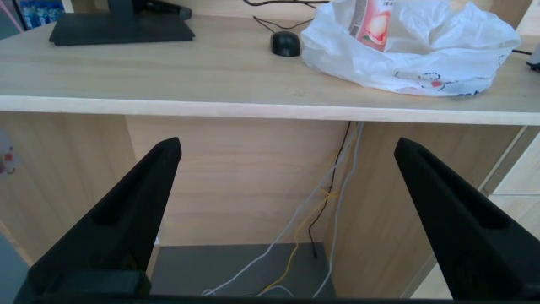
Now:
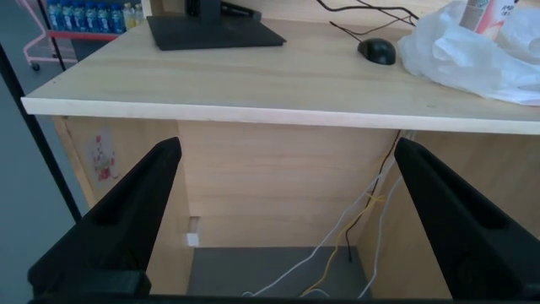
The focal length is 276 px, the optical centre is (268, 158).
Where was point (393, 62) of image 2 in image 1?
[298, 53]
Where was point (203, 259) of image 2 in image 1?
[165, 258]
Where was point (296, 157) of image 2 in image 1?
[247, 153]
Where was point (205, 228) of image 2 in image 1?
[165, 227]
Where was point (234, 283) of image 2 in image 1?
[195, 280]
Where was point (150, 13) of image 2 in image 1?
[72, 10]
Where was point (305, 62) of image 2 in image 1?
[201, 56]
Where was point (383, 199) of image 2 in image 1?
[339, 195]
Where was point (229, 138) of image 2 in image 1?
[177, 134]
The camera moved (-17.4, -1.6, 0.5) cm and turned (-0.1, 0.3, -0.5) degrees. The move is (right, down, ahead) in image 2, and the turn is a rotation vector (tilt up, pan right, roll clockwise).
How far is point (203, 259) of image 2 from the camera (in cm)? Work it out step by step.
Match in image 1: (165, 258)
Lens distortion: small
Corrected for the turn = (165, 258) rotated by (0.1, -0.3, 0.5) degrees = (163, 257)
Shift in x = 163 − 203 = -40 px
Pixels from centre = 163 − 268 = -105 px
Depth = (focal length × move right − pixels from centre × move ahead) ÷ shift = (276 × (-17.4) − (-105) × 0.5) ÷ (-40) = (-4802.4 − (-52.5)) ÷ (-40) = -4749.9 ÷ (-40) = 118.7 cm
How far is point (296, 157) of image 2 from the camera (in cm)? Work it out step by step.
Match in image 1: (247, 153)
Lens distortion: small
Corrected for the turn = (247, 153) rotated by (0.1, -0.3, 0.5) degrees = (246, 152)
Shift in x = 246 − 296 = -50 px
Pixels from centre = 246 − 268 = -22 px
Depth = (focal length × move right − pixels from centre × move ahead) ÷ shift = (276 × (-17.4) − (-22) × 0.5) ÷ (-50) = (-4802.4 − (-11)) ÷ (-50) = -4791.4 ÷ (-50) = 95.8 cm
